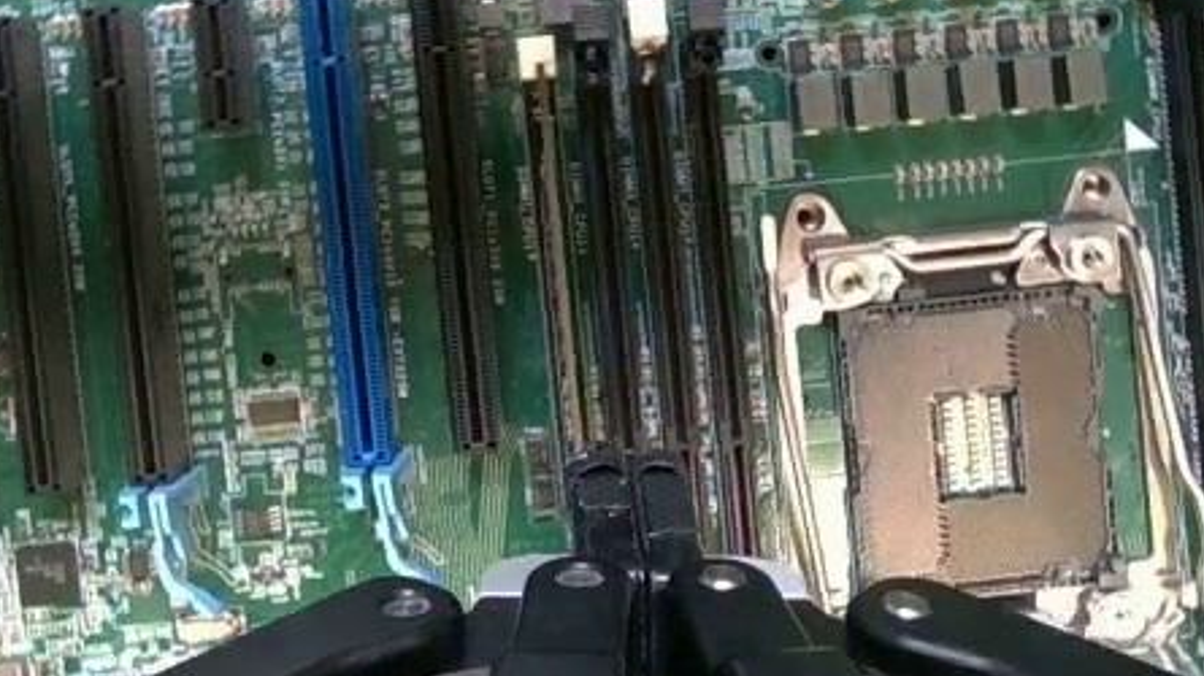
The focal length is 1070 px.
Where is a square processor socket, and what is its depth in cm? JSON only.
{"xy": [980, 493], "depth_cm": 20.6}
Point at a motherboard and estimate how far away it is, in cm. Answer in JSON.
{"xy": [293, 160], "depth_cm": 20.6}
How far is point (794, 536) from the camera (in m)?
0.204
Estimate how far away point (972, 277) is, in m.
0.205
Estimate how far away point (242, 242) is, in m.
0.206
